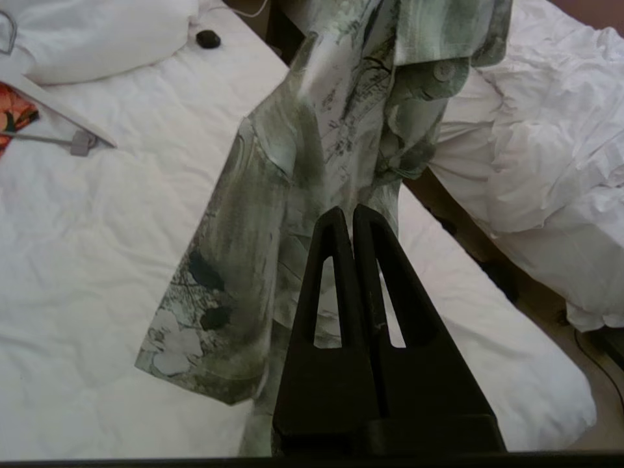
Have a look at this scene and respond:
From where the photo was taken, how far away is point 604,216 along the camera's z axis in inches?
41.55

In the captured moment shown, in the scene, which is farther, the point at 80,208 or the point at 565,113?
the point at 565,113

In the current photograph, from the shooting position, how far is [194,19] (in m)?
1.054

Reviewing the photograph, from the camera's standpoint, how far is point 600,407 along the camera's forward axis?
1.379m

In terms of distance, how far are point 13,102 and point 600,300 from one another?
1.451 meters

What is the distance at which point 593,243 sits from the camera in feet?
3.519

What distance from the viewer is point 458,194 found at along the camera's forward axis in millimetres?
1353

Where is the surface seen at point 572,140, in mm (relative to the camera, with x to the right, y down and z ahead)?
(669, -242, 1071)

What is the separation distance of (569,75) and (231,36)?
93.6 centimetres

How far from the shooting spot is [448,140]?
1.326m

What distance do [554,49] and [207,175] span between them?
114.8cm

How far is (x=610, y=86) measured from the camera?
3.798 ft

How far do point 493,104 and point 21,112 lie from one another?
1.151m

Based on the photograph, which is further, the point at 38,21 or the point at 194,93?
the point at 194,93

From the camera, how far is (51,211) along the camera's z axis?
0.687 meters

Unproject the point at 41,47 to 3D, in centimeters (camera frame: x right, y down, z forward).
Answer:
(-51.9, -35.9, 79.9)

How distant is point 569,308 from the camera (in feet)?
3.981

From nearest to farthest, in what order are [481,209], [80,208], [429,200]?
[80,208]
[481,209]
[429,200]

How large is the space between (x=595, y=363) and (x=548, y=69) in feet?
3.430

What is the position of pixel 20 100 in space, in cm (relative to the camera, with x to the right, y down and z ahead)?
(-55.9, -25.6, 79.6)

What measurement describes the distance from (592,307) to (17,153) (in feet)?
4.632

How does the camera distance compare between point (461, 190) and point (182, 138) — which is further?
point (461, 190)

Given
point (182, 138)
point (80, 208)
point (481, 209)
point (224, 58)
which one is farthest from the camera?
point (481, 209)
